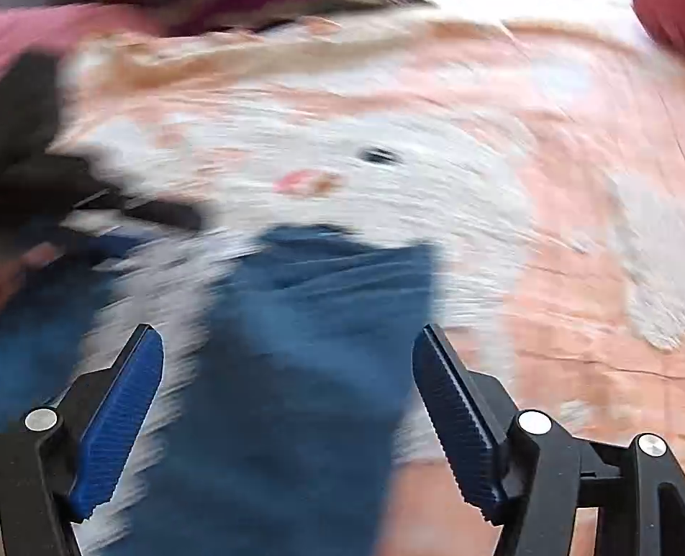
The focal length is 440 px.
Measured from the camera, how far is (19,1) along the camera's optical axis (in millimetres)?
573

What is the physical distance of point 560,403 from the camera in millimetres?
198

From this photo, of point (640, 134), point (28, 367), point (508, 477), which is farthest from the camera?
point (640, 134)

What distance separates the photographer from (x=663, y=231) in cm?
27.9

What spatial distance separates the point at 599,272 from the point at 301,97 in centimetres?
39.9

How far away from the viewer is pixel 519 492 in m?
0.068

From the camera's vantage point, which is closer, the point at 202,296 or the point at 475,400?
the point at 475,400

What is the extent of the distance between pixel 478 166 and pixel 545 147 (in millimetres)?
81

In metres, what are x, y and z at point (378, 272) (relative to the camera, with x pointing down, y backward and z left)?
(-0.003, -0.245, -0.020)

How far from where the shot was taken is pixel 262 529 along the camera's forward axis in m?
0.155

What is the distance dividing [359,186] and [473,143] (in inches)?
5.10

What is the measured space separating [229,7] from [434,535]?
31.60 inches

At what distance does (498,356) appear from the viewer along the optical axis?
0.224m

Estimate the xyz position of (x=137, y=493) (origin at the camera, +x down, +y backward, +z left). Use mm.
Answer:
(98, -162, 85)

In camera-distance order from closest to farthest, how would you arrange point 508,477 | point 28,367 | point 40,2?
point 508,477 < point 28,367 < point 40,2

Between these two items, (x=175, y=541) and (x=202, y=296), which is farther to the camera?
(x=202, y=296)

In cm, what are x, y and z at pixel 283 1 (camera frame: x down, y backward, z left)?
(-51.0, -70.0, 9.7)

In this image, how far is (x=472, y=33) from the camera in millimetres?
593

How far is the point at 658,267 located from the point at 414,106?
0.313 m

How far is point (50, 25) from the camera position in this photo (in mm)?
546

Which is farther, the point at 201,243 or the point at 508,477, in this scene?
the point at 201,243

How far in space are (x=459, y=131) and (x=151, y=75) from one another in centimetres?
47.7

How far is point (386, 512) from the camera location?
16.6 centimetres
